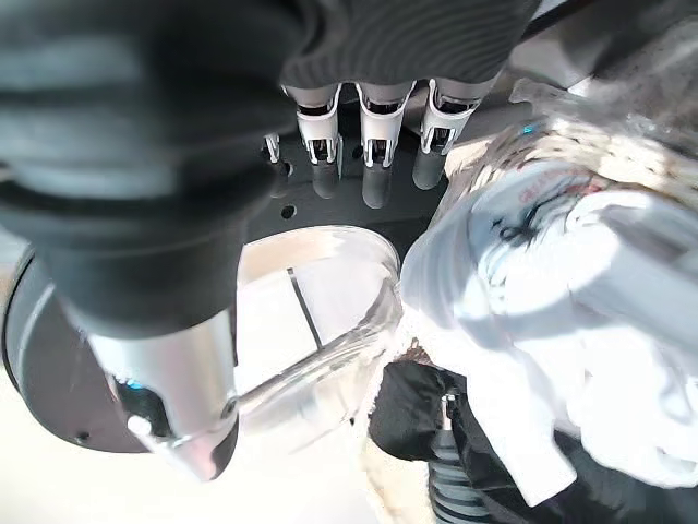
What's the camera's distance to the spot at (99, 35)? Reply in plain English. About 1.5 in from the camera.
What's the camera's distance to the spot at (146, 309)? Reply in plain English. About 2.5 in from the camera.
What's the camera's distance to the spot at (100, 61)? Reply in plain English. About 1.6 in from the camera.
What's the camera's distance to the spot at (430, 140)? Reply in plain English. About 6.0 in from the camera.
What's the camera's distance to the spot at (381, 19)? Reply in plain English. About 2.5 in from the camera.
